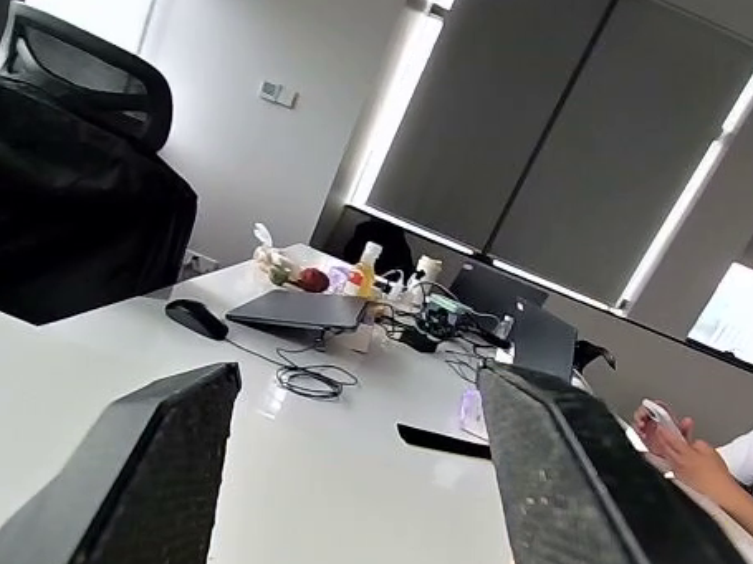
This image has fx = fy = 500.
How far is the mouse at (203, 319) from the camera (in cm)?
80.8
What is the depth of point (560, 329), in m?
0.96
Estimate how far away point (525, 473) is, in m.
0.08
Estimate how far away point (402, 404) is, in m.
0.85
